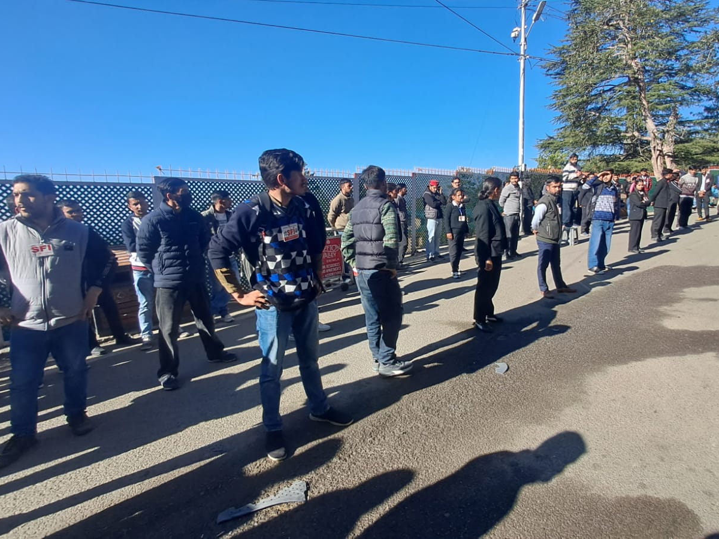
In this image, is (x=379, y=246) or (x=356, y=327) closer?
(x=379, y=246)

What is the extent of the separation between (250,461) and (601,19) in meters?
29.8

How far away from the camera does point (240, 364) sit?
194 inches

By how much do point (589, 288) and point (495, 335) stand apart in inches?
117

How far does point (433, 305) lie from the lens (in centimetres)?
682

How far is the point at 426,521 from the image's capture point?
235cm

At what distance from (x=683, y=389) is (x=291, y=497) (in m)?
3.28

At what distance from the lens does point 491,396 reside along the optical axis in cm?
369

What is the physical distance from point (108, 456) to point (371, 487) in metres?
1.98

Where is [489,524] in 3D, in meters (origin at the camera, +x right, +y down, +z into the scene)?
(0.70, 1.35, 2.28)

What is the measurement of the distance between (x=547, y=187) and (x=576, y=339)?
8.93 ft

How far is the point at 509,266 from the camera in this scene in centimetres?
952

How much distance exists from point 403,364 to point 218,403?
170 cm

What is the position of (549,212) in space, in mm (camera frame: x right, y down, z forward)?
(2850, -854, 6347)

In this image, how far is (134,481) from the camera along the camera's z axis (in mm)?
2999

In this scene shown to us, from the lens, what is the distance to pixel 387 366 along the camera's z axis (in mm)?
4258

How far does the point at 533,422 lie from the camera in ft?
10.6

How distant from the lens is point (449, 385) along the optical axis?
13.0 feet

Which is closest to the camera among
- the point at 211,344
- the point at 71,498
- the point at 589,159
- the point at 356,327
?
the point at 71,498

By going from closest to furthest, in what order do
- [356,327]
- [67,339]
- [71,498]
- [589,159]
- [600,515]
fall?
[600,515]
[71,498]
[67,339]
[356,327]
[589,159]

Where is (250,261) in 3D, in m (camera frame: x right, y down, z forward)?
(-0.73, -0.06, 3.10)

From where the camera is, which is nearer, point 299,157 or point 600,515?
point 600,515

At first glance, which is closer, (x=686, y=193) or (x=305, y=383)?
(x=305, y=383)
